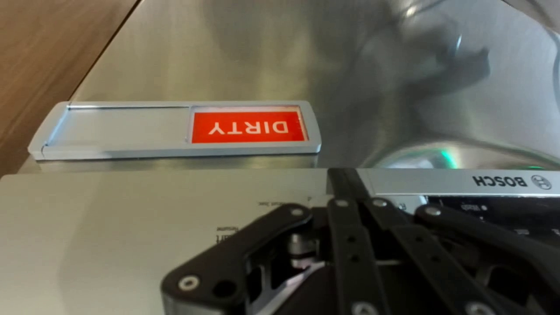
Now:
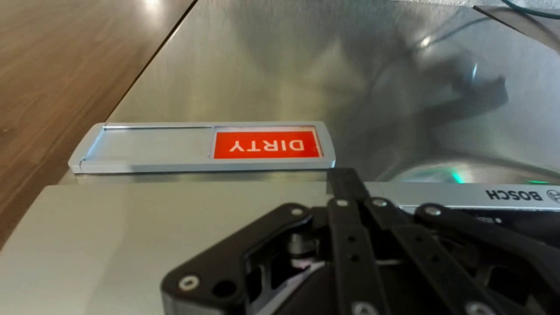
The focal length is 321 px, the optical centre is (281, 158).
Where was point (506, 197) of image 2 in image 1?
[493, 183]
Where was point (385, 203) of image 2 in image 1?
on the gripper
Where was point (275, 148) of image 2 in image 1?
[258, 131]
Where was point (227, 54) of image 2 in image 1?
[205, 22]
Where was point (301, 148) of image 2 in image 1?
[285, 130]
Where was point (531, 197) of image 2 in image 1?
[516, 183]
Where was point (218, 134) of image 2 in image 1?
[196, 114]
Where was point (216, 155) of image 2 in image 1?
[194, 139]
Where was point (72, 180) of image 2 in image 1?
[34, 168]
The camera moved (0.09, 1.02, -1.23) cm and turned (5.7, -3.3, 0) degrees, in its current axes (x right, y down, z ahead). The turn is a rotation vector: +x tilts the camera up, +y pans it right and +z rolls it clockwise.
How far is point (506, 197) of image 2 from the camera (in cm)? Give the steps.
In image 1: (493, 183)
Lens distortion: small
Corrected for the turn = (493, 183) rotated by (-5.7, 3.3, 0) degrees = (524, 217)
Shift in y = 217 − 197 = 20 px
Pixels from centre = 217 − 158 = 59 px
Depth = (focal length × move down − pixels from centre × move ahead) ÷ shift = (321 × 1.02 − 59 × (-1.23)) ÷ 20 = (327.42 − (-72.57)) ÷ 20 = 399.99 ÷ 20 = 20.0 cm
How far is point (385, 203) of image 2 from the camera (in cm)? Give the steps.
In image 1: it moves with the camera, so can't triangulate
Depth by eye ≈ 12.8 cm
